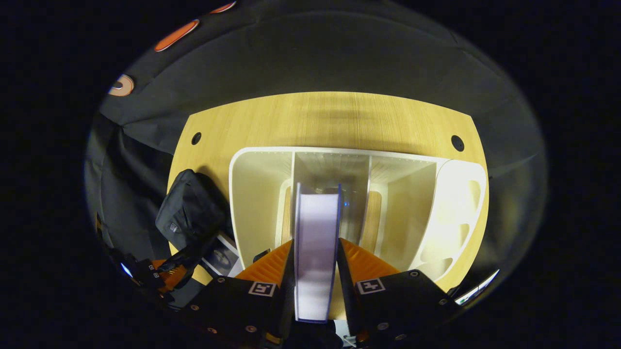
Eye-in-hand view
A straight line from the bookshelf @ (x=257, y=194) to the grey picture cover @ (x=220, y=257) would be 25.3 centimetres long.
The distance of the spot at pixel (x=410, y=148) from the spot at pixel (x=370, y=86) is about 19.0 centimetres.
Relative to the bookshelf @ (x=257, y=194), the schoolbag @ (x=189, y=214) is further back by 4.1 centimetres.
